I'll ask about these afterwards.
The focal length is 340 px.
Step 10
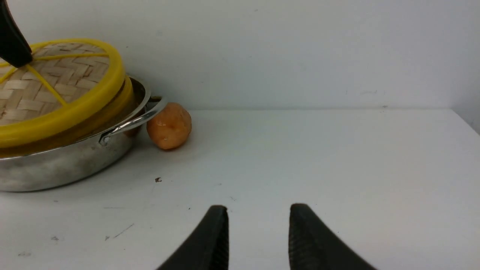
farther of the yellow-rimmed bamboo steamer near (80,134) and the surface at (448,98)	The surface at (448,98).
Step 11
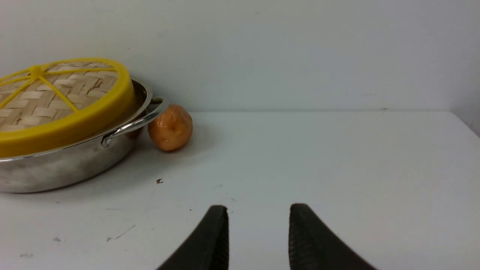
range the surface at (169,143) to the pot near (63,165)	13.7cm.
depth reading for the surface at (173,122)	47.9cm.
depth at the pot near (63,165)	40.4cm.
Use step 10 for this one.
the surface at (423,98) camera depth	58.2cm.
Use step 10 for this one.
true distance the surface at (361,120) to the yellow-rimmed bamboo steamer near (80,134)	41.4cm.
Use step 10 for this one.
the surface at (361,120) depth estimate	55.9cm.
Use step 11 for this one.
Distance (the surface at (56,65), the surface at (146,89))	15.1cm.
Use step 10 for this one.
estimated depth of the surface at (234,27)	54.4cm.
